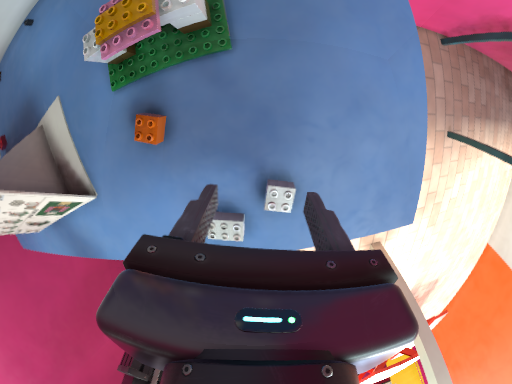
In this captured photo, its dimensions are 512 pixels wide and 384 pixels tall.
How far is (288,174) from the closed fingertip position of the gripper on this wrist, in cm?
7.7

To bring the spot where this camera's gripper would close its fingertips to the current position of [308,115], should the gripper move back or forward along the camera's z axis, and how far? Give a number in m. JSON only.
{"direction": "forward", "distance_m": 0.033}

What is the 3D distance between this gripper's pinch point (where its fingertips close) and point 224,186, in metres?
0.087

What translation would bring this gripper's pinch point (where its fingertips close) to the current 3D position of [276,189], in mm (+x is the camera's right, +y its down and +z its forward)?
(18, -8, 52)

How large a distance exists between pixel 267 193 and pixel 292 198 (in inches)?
1.16

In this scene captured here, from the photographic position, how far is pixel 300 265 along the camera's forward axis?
0.069m

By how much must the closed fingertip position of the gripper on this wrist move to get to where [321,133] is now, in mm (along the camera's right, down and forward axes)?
(69, -71, 41)

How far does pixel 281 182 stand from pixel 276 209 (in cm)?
3.2

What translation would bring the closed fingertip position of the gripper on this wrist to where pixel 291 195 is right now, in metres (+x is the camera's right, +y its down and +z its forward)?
(0.034, -0.002, 0.050)

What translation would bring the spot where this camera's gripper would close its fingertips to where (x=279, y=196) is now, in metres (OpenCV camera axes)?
(0.022, 0.000, 0.056)

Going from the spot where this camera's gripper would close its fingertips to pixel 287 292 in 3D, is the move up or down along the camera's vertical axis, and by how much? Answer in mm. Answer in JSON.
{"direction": "down", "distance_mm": 27}

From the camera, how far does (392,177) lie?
0.223m

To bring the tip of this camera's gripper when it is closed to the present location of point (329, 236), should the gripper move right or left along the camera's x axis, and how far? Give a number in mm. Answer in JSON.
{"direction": "right", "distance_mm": 38}

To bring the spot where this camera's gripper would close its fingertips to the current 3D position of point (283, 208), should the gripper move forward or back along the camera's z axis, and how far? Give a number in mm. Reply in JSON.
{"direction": "forward", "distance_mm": 61}

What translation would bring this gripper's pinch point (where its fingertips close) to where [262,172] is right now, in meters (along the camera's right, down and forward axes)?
(0.003, -0.028, 0.065)

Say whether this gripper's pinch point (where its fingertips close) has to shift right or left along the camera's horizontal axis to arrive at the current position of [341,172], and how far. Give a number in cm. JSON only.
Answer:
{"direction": "right", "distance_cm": 10.0}

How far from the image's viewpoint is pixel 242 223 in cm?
23.8

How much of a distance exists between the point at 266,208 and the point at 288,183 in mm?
39

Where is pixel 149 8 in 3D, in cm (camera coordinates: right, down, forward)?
(-8.3, -14.3, 8.7)

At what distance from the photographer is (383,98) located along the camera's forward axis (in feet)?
0.590
